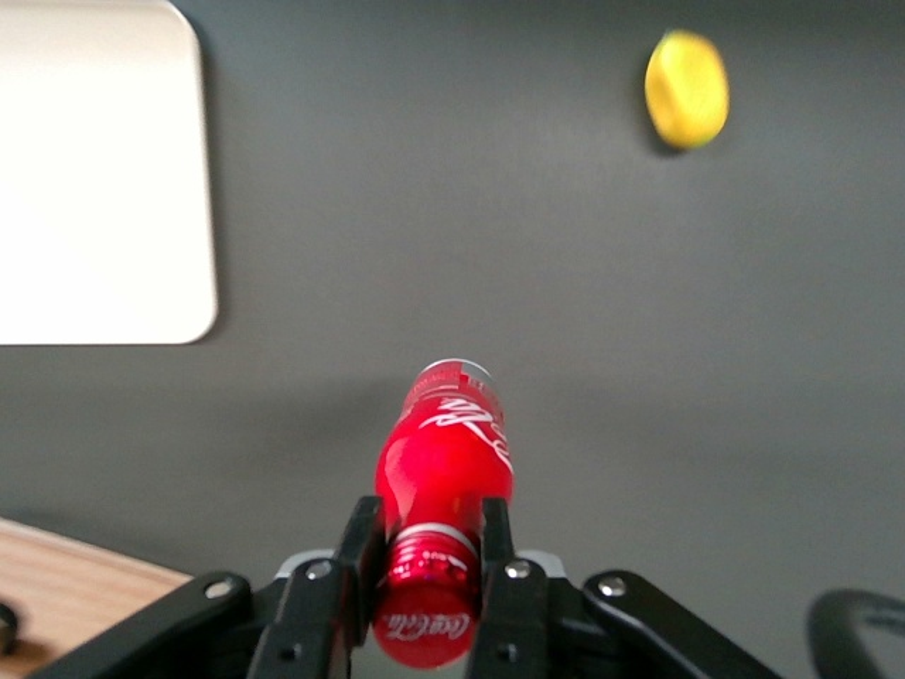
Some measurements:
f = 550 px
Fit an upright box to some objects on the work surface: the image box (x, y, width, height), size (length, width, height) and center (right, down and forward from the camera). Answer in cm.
1. yellow lemon: [645, 30, 85, 119]; [8.4, 5.4, 4.5]; [18.1, -19.4, 42.5] cm

